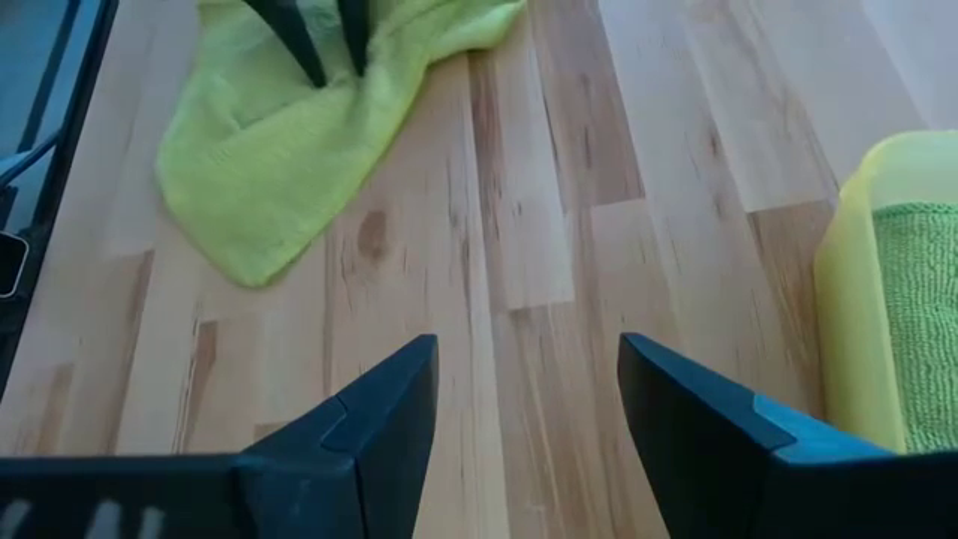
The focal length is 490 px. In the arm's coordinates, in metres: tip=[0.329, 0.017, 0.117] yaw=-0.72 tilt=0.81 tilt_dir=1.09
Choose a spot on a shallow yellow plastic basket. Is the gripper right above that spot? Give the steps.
Shallow yellow plastic basket: at (906, 172)
Where the gripper would land: (573, 422)
Offset right in the image: about 0.134 m
Offset up in the image: about 0.080 m
Image right, in the arm's axes = (cos(yaw), sin(yaw)) = (cos(-0.72), sin(-0.72)) = (0.752, -0.659)
Image up, in the arm's axes = (-sin(yaw), cos(yaw)) = (0.659, 0.752)
Move = offset right * image right + offset up * image up = 0.134 * (0.752, -0.659) + 0.080 * (0.659, 0.752) = (0.153, -0.028) m
New position = tip + move = (0.329, 0.017) + (0.153, -0.028) = (0.482, -0.011) m
Distance to move = sqrt(0.153^2 + (-0.028)^2) = 0.156 m
Lined up (within 0.02 m)? 0.156 >= 0.02, so no
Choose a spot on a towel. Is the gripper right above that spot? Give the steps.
Towel: at (274, 144)
Where the gripper would land: (573, 422)
Offset right in the image: about -0.184 m
Offset up in the image: about 0.184 m
Image right, in the arm's axes = (cos(yaw), sin(yaw)) = (cos(-0.72), sin(-0.72)) = (0.752, -0.659)
Image up, in the arm's axes = (-sin(yaw), cos(yaw)) = (0.659, 0.752)
Move = offset right * image right + offset up * image up = -0.184 * (0.752, -0.659) + 0.184 * (0.659, 0.752) = (-0.017, 0.260) m
New position = tip + move = (0.329, 0.017) + (-0.017, 0.260) = (0.312, 0.277) m
Distance to move = sqrt((-0.017)^2 + 0.260^2) = 0.261 m
Lined up (within 0.02 m)? 0.261 >= 0.02, so no
